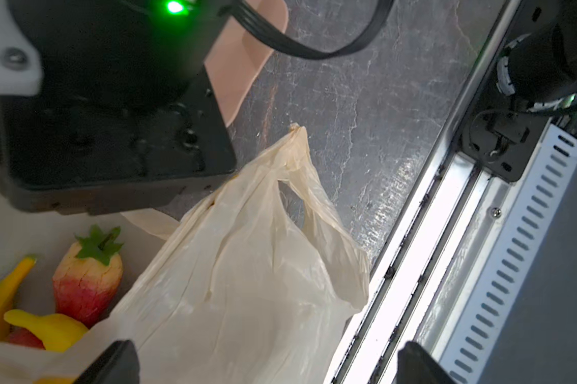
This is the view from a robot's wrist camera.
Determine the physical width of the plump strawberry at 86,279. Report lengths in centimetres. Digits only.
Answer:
4.8
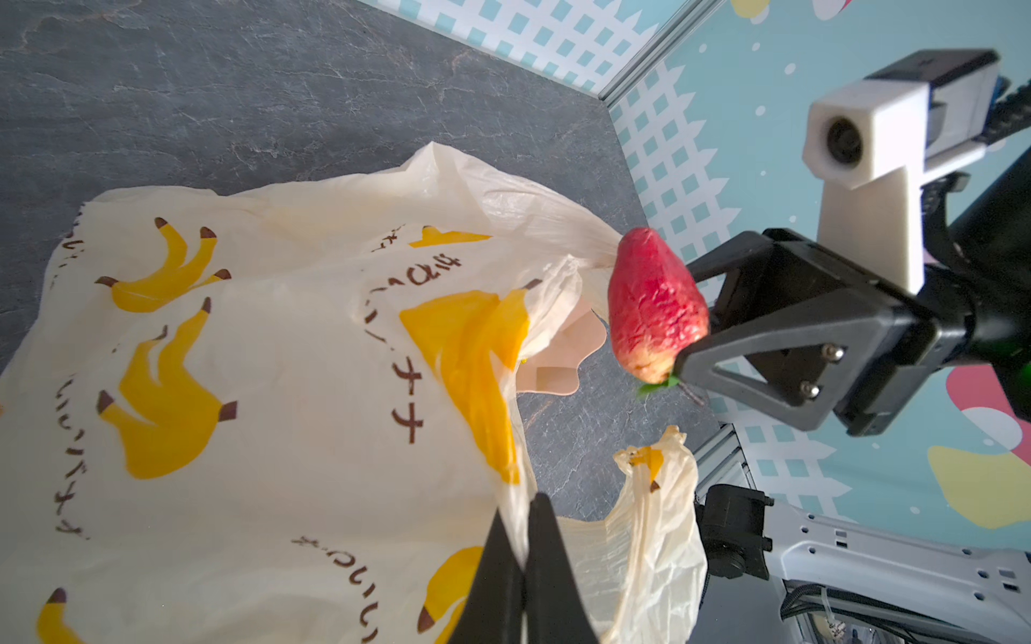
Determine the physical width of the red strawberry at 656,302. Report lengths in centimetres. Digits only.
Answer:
4.2
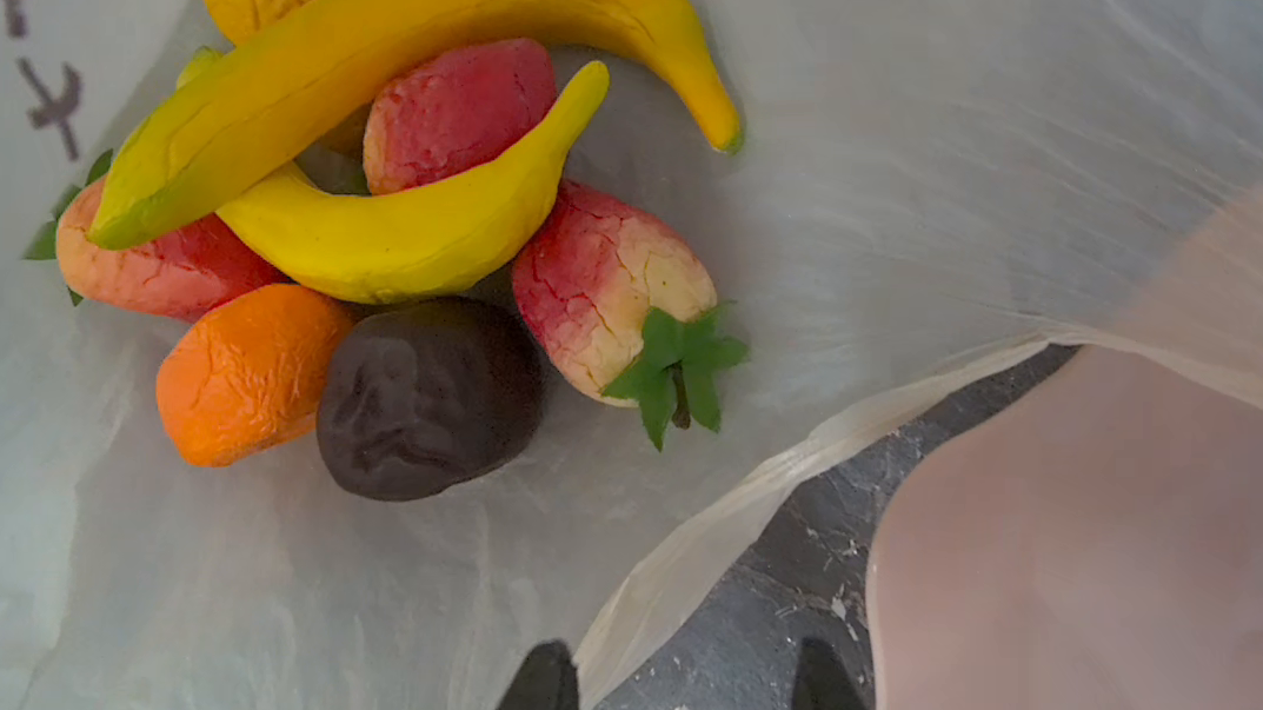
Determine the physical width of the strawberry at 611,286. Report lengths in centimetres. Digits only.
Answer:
6.4
